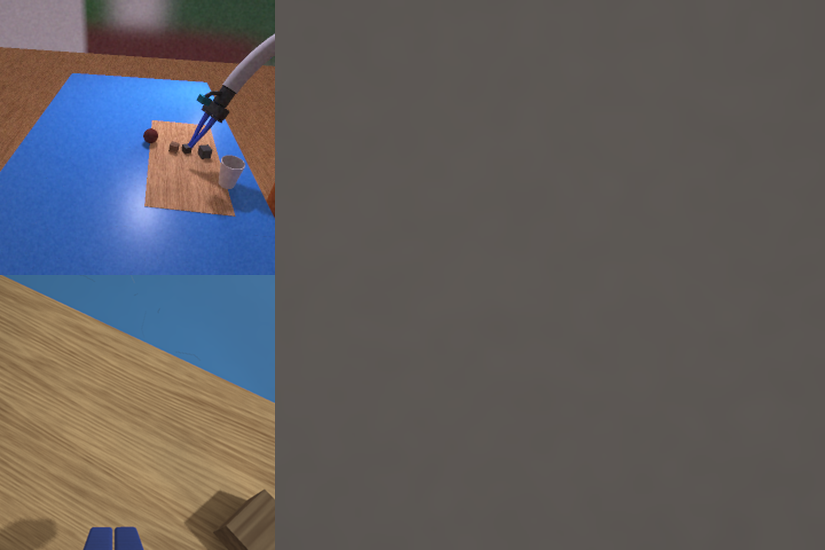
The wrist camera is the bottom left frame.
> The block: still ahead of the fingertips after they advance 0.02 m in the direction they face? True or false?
True.
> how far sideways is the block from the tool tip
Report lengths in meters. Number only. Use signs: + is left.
-0.075
